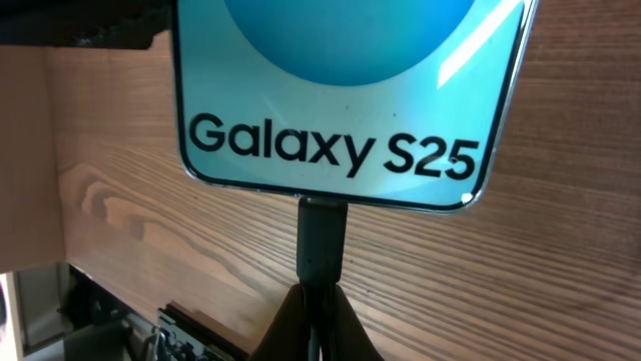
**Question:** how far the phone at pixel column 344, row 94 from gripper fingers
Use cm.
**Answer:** 6.0

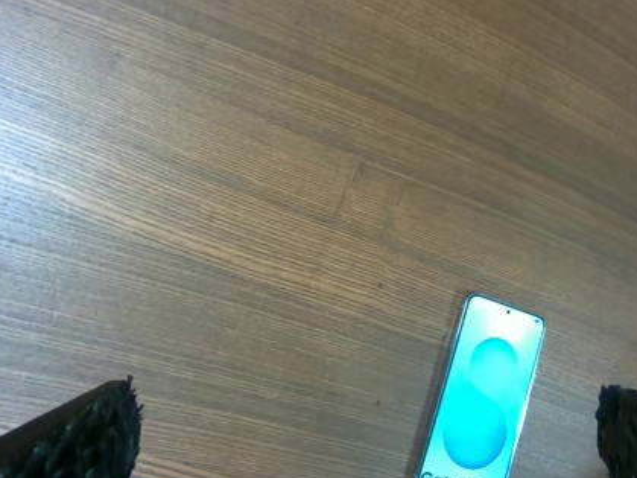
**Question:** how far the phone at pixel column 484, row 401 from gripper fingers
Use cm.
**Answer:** 28.7

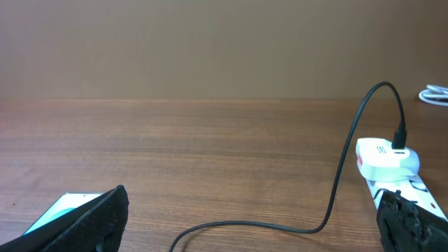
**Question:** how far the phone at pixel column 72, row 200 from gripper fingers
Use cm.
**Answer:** 36.2

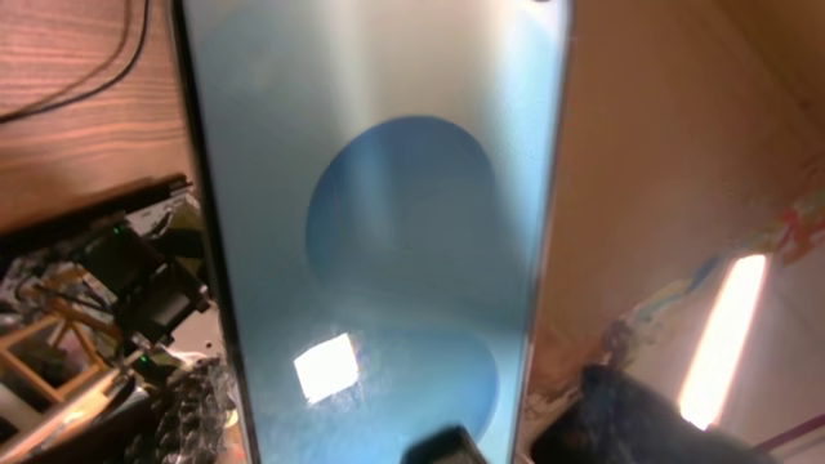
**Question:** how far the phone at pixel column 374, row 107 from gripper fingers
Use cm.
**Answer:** 6.0

